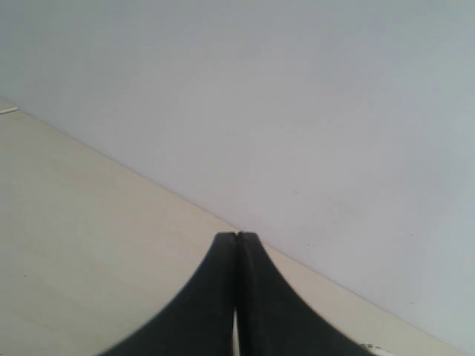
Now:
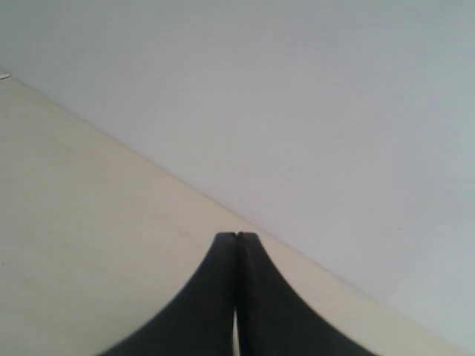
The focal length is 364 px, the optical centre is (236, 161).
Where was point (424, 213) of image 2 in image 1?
[439, 210]
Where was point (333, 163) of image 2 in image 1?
[343, 168]
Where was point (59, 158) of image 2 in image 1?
[74, 183]
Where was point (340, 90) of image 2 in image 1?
[342, 94]
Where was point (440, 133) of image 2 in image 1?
[443, 126]
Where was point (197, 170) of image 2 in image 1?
[208, 189]
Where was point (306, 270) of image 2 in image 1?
[328, 283]
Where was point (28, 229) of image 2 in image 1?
[50, 247]
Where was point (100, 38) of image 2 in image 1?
[108, 68]
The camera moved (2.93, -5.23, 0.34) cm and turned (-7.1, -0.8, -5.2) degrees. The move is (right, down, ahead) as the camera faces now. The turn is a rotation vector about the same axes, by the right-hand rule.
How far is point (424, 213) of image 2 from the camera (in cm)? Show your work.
Same point in image 1: (439, 210)
Lens distortion: small
Corrected for the turn = (439, 210) rotated by (7.1, 0.8, 5.2) degrees = (440, 183)
Disparity in y = 183 - 213 = -30 px
Pixels from centre = 183 - 161 = 22 px
Depth = (focal length * move down - pixels from centre * move ahead) / disparity = (364 * (-5.23) - 22 * 0.34) / (-30) = (-1903.72 - 7.48) / (-30) = -1911.2 / (-30) = 63.7 cm
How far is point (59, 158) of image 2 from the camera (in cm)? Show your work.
Same point in image 1: (74, 183)
Lens distortion: small
Corrected for the turn = (74, 183) rotated by (7.1, 0.8, 5.2) degrees = (80, 123)
Disparity in y = 123 - 158 = -35 px
Pixels from centre = 123 - 161 = -38 px
Depth = (focal length * move down - pixels from centre * move ahead) / disparity = (364 * (-5.23) - (-38) * 0.34) / (-35) = (-1903.72 - (-12.92)) / (-35) = -1890.8 / (-35) = 54.0 cm
